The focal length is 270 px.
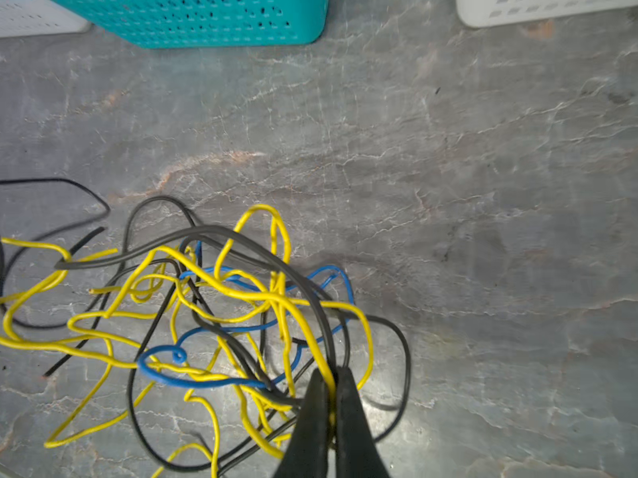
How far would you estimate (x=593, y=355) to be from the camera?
0.153 meters

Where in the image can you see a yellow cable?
[315, 343]

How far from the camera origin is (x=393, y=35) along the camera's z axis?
0.667 feet

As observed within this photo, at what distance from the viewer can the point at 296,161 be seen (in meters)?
0.215

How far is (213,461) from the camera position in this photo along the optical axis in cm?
20.6

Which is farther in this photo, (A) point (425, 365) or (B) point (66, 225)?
(B) point (66, 225)

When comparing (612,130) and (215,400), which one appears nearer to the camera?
(612,130)

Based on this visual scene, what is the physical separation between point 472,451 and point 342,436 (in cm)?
15.4

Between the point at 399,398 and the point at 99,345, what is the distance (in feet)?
0.849

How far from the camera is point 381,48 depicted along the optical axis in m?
0.205

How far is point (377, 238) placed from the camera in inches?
7.57

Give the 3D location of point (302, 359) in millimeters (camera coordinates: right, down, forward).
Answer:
(-12, 82, 199)

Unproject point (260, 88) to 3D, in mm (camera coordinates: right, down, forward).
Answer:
(-50, -122, 231)

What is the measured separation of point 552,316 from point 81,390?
1.219 ft

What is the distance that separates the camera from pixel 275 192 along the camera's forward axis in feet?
0.714

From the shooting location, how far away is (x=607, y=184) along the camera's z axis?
0.517 feet

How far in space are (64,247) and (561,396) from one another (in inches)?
16.41

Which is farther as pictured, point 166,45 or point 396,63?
point 166,45
